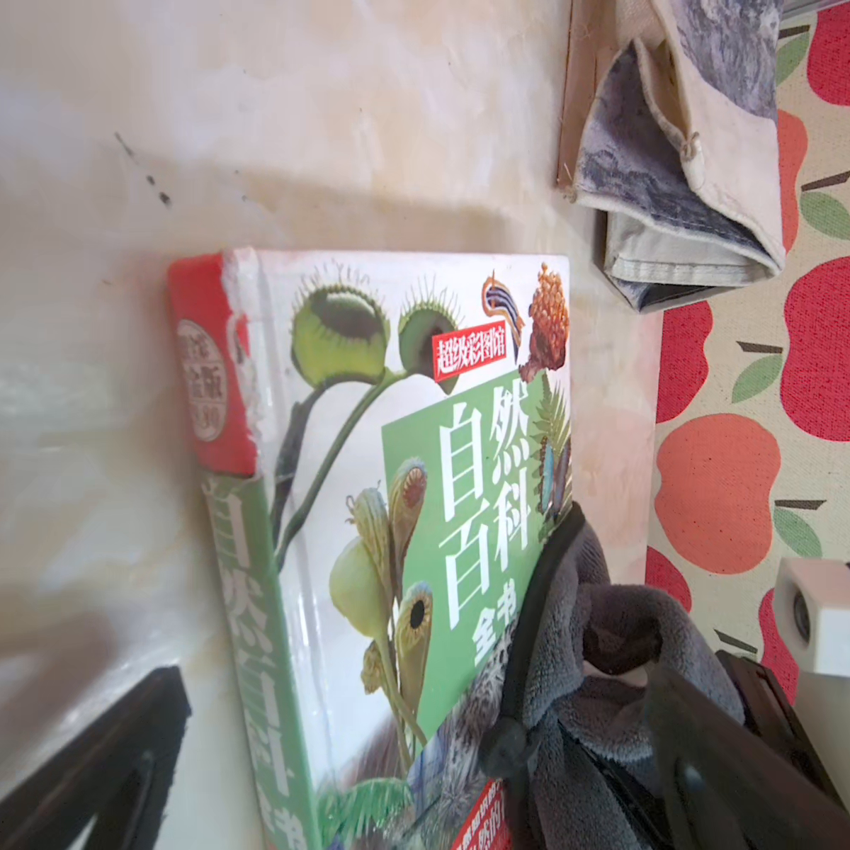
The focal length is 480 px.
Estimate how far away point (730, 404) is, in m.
0.586
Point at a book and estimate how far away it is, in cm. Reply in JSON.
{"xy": [378, 373], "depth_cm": 12.0}
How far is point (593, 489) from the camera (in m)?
0.376
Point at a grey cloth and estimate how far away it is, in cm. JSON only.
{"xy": [619, 627], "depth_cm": 20.8}
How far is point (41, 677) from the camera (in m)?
0.090
